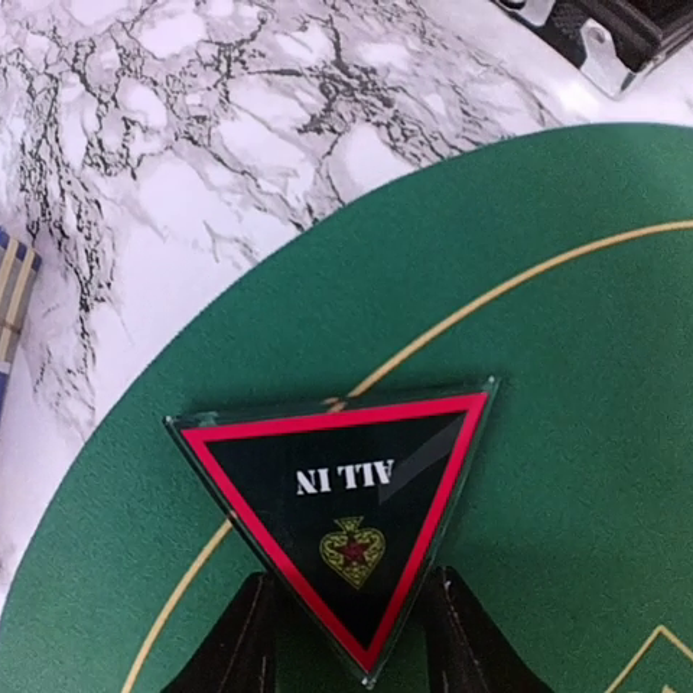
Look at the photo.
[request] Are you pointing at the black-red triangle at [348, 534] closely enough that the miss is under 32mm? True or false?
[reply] True
